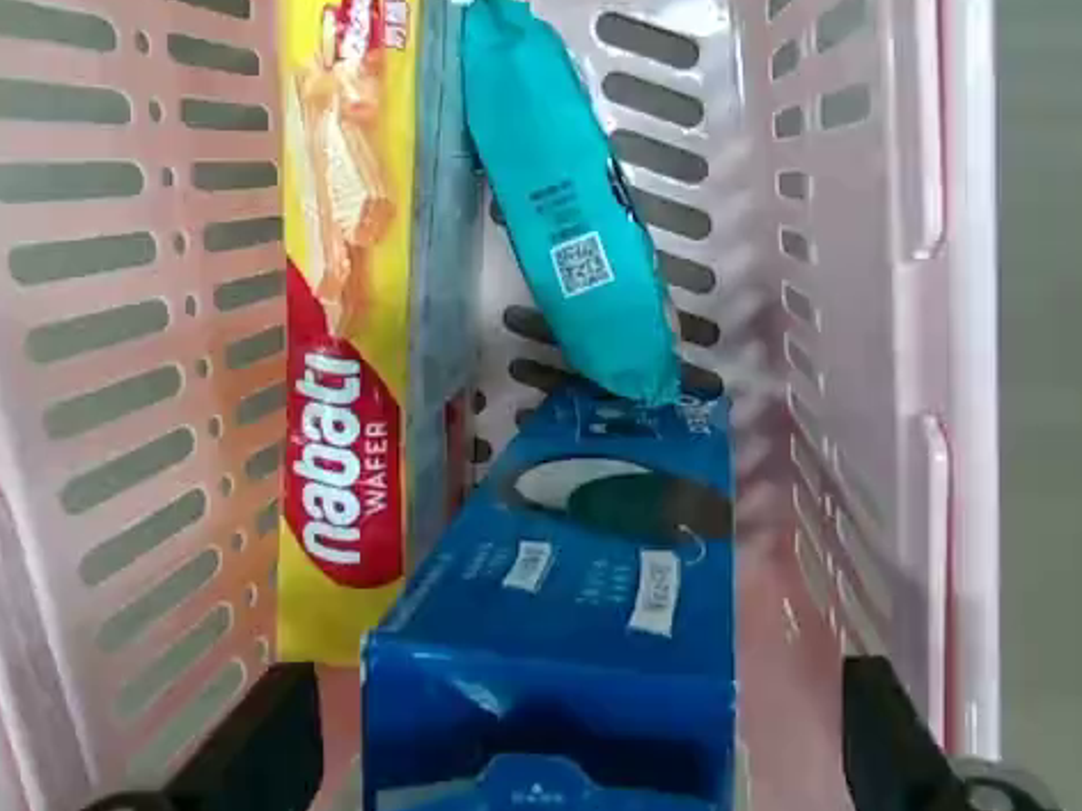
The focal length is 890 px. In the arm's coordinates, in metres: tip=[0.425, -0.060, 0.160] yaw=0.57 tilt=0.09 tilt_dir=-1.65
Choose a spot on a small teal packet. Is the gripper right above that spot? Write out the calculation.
Small teal packet: pixel (581, 241)
Where the gripper would land: (589, 665)
Error right in the picture ≈ -0.013 m
Error up in the picture ≈ 0.067 m
Picture right, in the arm's axes = (cos(yaw), sin(yaw)) = (cos(0.57), sin(0.57)) = (0.842, 0.540)
Picture up, in the arm's axes = (-sin(yaw), cos(yaw)) = (-0.540, 0.842)
Move = error right × picture right + error up × picture up = -0.013 × (0.842, 0.540) + 0.067 × (-0.540, 0.842) = (-0.047, 0.049) m
Target = tip + move = (0.425, -0.060) + (-0.047, 0.049) = (0.378, -0.011) m
Distance to move = √((-0.047)² + 0.049²) = 0.068 m
Lined up (within 0.02 m)? 0.068 ≥ 0.02, so no
